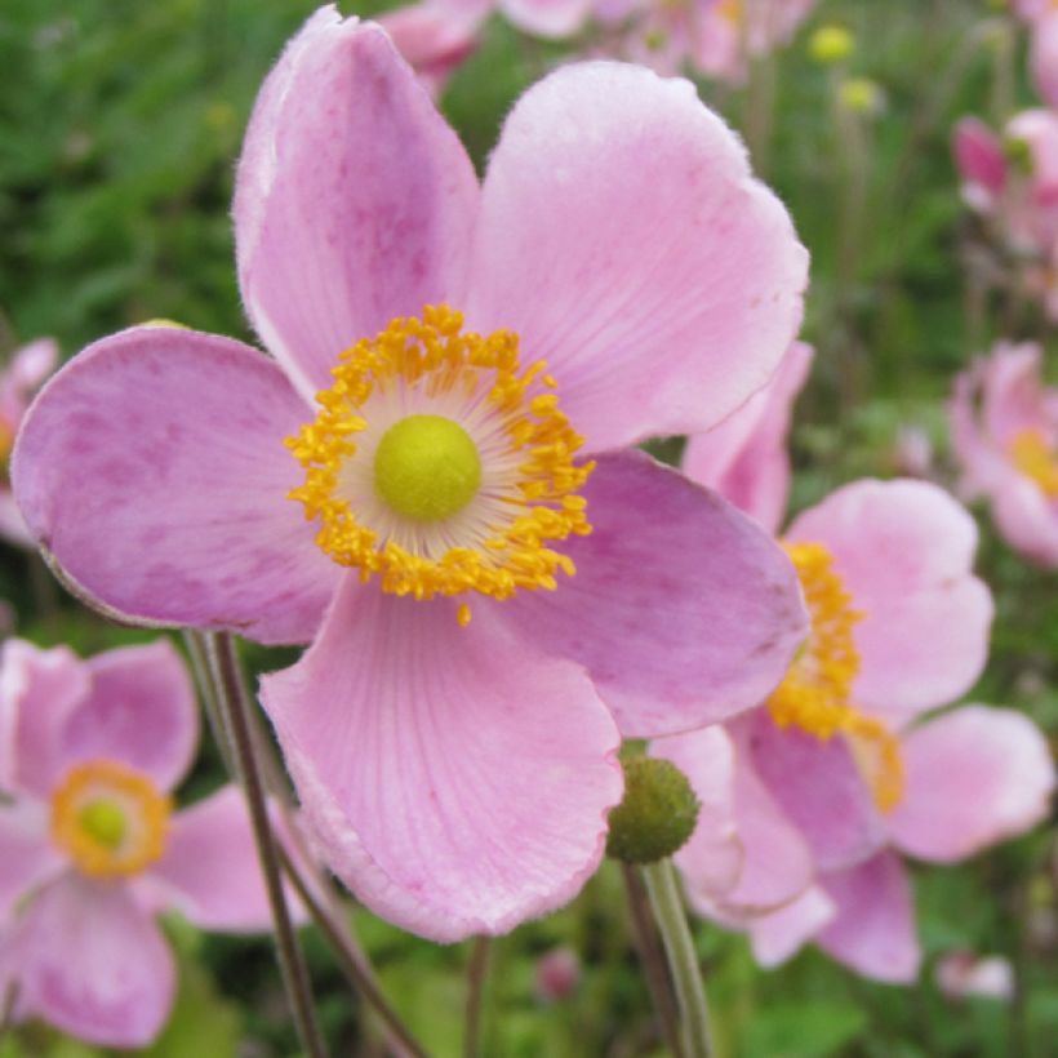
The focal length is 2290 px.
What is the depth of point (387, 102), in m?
0.152
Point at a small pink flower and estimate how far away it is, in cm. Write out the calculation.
Location: (453, 459)
Edge pixels: (414, 924), (537, 85)
Size in the image = sqrt((537 - 414)^2 + (924 - 85)^2) = 848 px
Actual size: about 5.6 cm
Depth = focal length * actual size / size in the image = 2290 * 5.6 / 848 = 15.1 cm
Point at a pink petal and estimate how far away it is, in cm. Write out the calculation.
Location: (634, 252)
Edge pixels: (552, 74), (707, 426)
Size in the image = sqrt((707 - 552)^2 + (426 - 74)^2) = 385 px
Actual size: about 2.5 cm
Depth = focal length * actual size / size in the image = 2290 * 2.5 / 385 = 14.9 cm
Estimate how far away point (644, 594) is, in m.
0.155
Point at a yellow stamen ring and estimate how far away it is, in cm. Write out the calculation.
Location: (413, 490)
Edge pixels: (346, 351), (555, 586)
Size in the image = sqrt((555 - 346)^2 + (586 - 351)^2) = 314 px
Actual size: about 2.1 cm
Depth = focal length * actual size / size in the image = 2290 * 2.1 / 314 = 15.3 cm
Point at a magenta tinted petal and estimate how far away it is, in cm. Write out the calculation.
Location: (347, 199)
Edge pixels: (328, 385), (359, 25)
Size in the image = sqrt((359 - 328)^2 + (385 - 25)^2) = 361 px
Actual size: about 2.4 cm
Depth = focal length * actual size / size in the image = 2290 * 2.4 / 361 = 15.2 cm
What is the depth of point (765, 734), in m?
0.182
